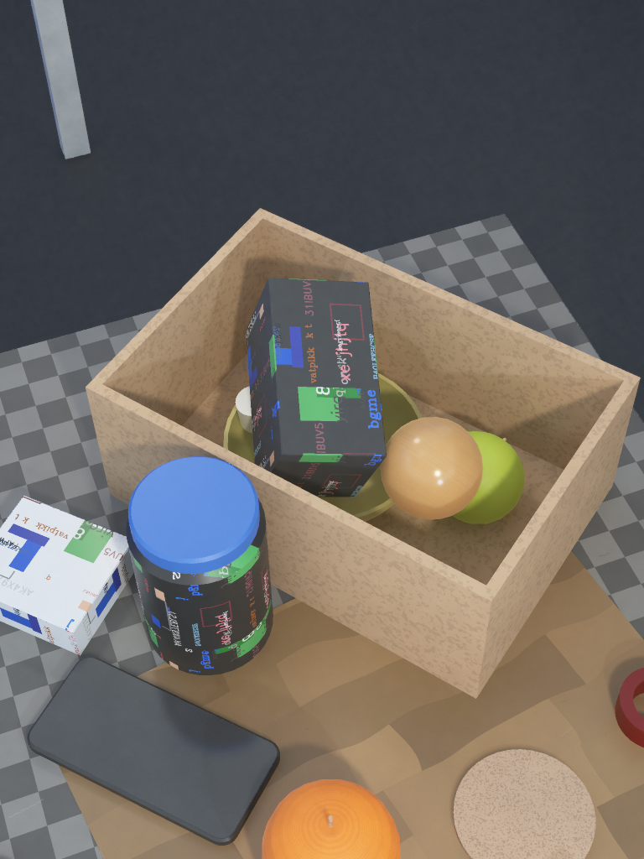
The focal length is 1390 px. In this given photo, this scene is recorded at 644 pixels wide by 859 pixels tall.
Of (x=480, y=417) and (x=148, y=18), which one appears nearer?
(x=480, y=417)

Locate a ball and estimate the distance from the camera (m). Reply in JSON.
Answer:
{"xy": [432, 468], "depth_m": 0.874}

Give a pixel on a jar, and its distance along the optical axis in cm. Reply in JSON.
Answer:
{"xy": [201, 564], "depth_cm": 80.6}

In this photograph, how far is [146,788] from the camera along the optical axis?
2.798 feet

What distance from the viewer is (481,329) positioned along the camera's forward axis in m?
0.949

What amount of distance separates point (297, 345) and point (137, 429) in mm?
117

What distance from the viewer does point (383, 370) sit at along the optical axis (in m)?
1.046

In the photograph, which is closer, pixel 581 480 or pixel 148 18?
pixel 581 480

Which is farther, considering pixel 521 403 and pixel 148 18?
pixel 148 18

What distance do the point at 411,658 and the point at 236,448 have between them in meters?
0.197

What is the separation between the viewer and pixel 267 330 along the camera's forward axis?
918 mm

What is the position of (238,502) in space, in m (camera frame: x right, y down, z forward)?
(-0.050, 0.044, 0.828)

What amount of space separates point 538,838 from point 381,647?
161mm

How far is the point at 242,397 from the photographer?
97.8 centimetres

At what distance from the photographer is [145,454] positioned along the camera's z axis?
3.030 ft

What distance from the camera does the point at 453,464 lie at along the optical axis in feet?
2.874

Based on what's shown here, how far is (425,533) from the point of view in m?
0.972

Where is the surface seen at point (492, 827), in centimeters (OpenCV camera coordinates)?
(10.3, 24.0, 83.9)

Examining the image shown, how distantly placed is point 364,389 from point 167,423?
0.423 feet
